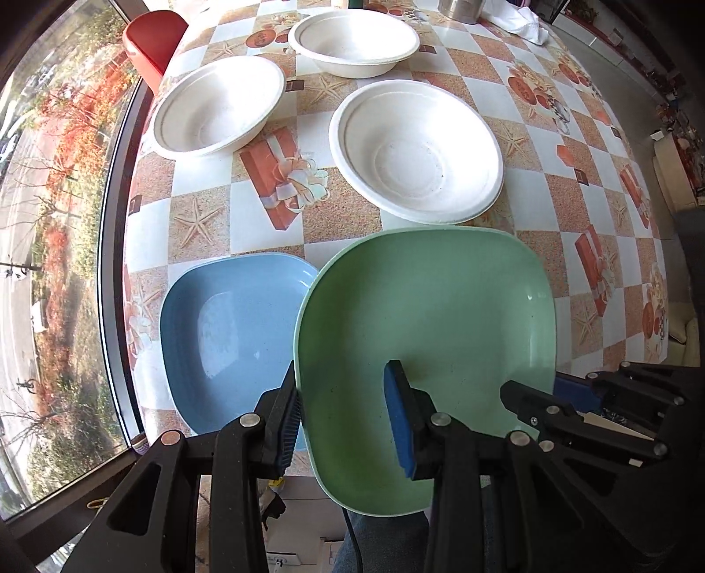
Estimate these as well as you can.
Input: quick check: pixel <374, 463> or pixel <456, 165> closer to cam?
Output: Pixel <374, 463>
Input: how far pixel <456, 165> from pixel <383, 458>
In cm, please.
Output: 22.9 centimeters
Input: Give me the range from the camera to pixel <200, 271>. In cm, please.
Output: 17.4 centimeters
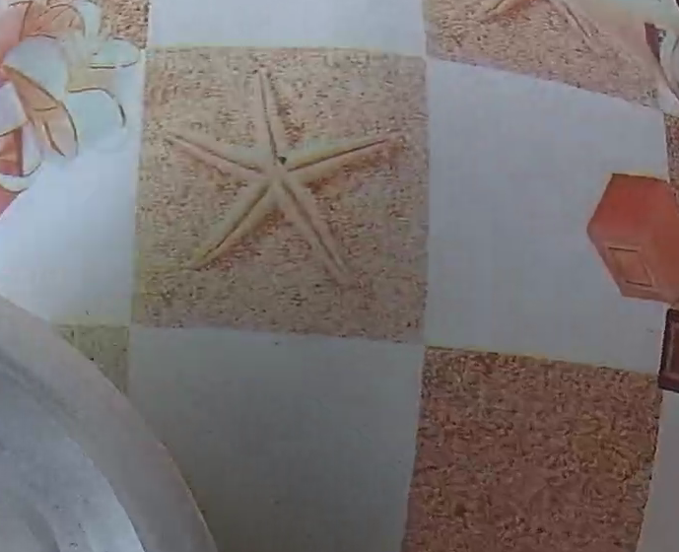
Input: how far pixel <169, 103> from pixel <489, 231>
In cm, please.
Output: 5.1 centimeters
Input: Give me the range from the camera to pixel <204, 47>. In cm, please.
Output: 8.9 centimeters
